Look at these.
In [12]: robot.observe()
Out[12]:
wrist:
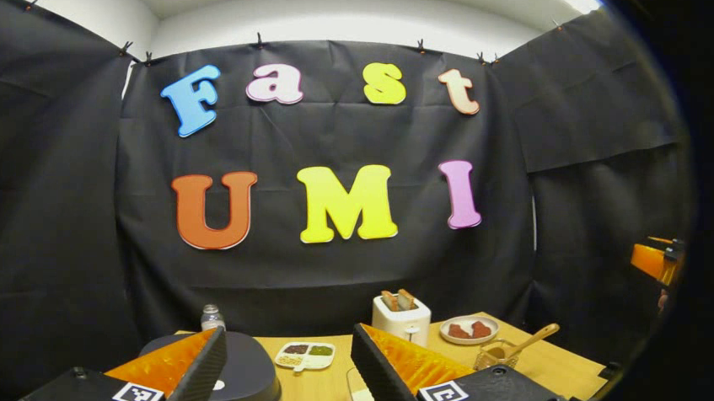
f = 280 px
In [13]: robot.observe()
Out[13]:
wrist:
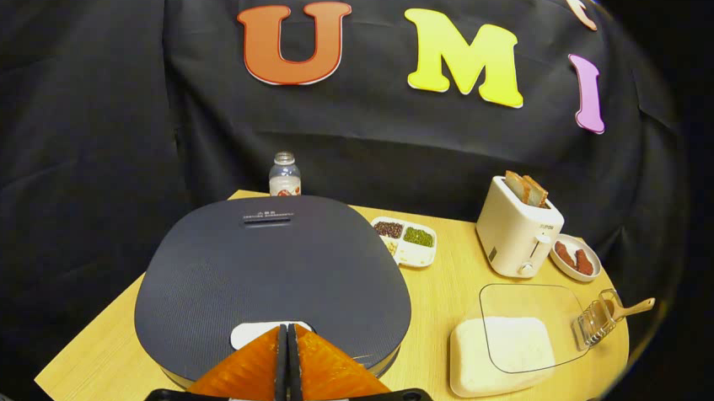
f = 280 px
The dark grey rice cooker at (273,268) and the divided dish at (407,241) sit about 16.9in from each other.
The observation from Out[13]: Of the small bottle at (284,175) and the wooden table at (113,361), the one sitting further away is the small bottle.
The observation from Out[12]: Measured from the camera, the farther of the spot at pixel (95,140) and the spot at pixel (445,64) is the spot at pixel (445,64).
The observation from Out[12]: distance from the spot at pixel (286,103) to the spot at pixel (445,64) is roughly 31.8in
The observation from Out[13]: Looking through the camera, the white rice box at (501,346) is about 11.2in away.
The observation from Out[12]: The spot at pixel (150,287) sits 28.5in from the camera.
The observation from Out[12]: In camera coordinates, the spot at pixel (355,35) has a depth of 47.6in.
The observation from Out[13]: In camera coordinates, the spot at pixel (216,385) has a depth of 2.7in.
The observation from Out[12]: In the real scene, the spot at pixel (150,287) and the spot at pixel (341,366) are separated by 29.5in, point to point.
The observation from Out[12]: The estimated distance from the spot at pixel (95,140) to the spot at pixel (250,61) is 29.8in.
